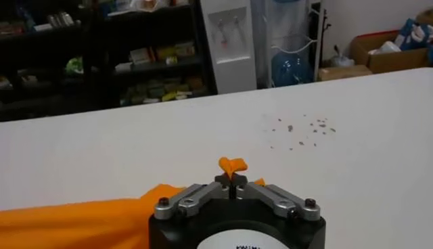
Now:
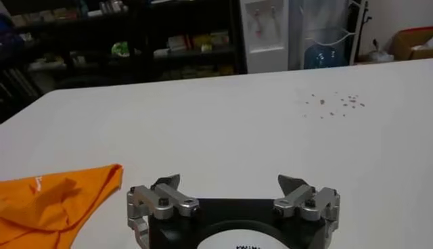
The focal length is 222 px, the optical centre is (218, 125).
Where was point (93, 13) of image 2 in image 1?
[41, 27]
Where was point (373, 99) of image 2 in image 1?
[344, 122]
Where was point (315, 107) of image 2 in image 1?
[283, 135]
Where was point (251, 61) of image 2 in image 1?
[218, 73]
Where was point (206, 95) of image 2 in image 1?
[161, 125]
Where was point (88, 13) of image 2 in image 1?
[35, 28]
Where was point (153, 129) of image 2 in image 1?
[96, 175]
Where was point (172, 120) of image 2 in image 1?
[120, 160]
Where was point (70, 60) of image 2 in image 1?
[18, 80]
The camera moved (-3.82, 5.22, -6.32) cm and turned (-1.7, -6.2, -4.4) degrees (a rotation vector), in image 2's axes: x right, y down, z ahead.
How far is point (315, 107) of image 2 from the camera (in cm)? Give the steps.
Match in image 1: (283, 135)
Lens distortion: small
Without the rotation = (283, 135) rotated by (1.7, 6.2, 4.4) degrees = (309, 135)
Disparity in y = 135 - 107 = 28 px
Pixels from centre = 135 - 125 = 10 px
Depth = (focal length * move down - pixels from centre * move ahead) / disparity = (222 * 5.22 - 10 * (-6.32)) / 28 = (1158.84 - (-63.2)) / 28 = 1222.04 / 28 = 43.6 cm
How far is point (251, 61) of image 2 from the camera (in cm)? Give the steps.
Match in image 1: (218, 73)
Lens distortion: small
Without the rotation = (218, 73) rotated by (1.7, 6.2, 4.4) degrees = (247, 67)
Disparity in y = 67 - 61 = 6 px, too small to triangulate
Depth: about 163.0 cm
